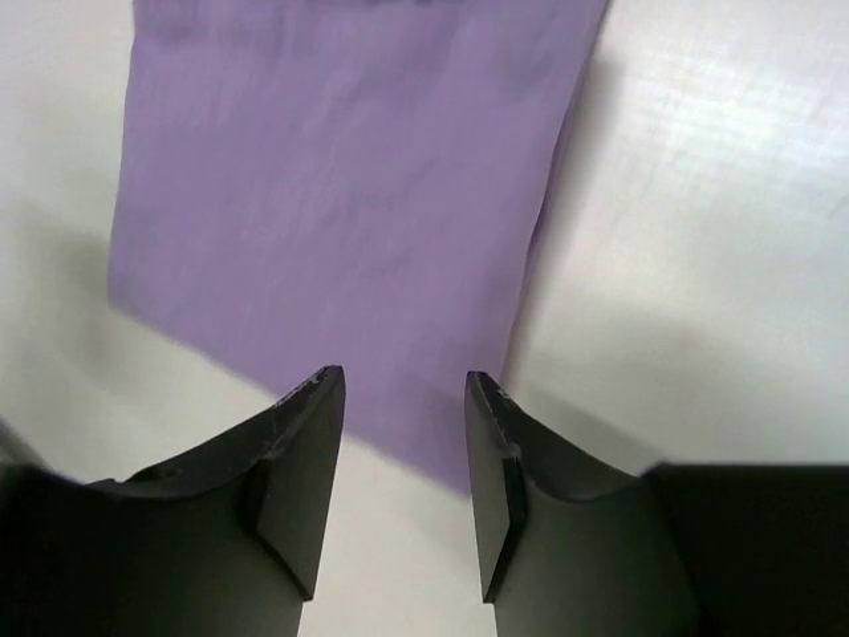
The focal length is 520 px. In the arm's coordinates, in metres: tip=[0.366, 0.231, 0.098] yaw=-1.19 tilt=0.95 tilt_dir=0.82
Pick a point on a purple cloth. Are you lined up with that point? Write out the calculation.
Purple cloth: at (337, 159)
Spot straight below the gripper: (513, 354)
Error right in the image ≈ -0.092 m
Error up in the image ≈ 0.092 m
Image right, in the arm's axes = (cos(yaw), sin(yaw)) = (cos(-1.19), sin(-1.19)) = (0.372, -0.928)
Image up, in the arm's axes = (-sin(yaw), cos(yaw)) = (0.928, 0.372)
Move = error right * image right + error up * image up = -0.092 * (0.372, -0.928) + 0.092 * (0.928, 0.372) = (0.051, 0.120) m
Goal = tip + move = (0.366, 0.231) + (0.051, 0.120) = (0.417, 0.351) m
Distance to move = sqrt(0.051^2 + 0.120^2) = 0.130 m
Lined up (within 0.02 m)? 0.130 >= 0.02, so no
